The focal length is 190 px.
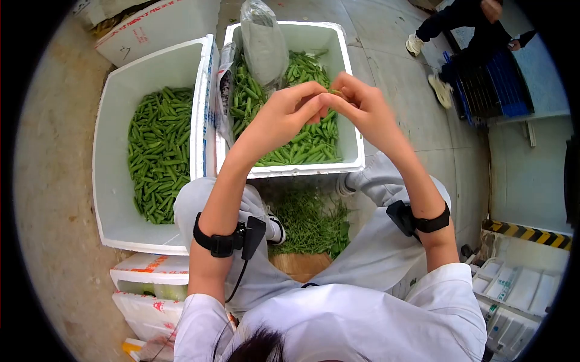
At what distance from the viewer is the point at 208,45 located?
0.35 m

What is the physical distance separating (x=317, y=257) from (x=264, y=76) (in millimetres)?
703

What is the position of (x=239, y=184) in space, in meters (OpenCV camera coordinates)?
(-0.068, 0.003, 0.217)

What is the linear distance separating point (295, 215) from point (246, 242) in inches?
16.54

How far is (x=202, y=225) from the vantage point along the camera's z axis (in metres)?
0.22

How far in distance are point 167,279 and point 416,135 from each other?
1.21 m

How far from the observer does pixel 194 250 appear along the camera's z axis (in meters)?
0.23

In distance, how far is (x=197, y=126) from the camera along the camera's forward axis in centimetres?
37.1

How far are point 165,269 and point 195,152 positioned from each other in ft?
1.15

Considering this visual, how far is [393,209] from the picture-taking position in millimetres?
289

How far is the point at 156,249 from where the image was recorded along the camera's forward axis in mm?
337

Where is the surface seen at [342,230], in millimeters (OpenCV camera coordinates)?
(191, 200, 729)

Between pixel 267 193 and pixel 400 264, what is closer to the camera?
pixel 400 264

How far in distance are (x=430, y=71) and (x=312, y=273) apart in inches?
55.04

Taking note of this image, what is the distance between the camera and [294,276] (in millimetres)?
514

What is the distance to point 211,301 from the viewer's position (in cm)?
19.6

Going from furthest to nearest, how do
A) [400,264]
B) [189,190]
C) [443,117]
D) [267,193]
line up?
[443,117] > [267,193] > [400,264] > [189,190]

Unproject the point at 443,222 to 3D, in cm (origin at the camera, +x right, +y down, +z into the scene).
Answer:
(22.8, 6.3, 21.3)

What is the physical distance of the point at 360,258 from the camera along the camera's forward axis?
0.37 meters

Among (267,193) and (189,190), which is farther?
(267,193)

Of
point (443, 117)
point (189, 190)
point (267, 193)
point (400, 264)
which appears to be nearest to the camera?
point (189, 190)

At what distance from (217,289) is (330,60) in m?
0.81
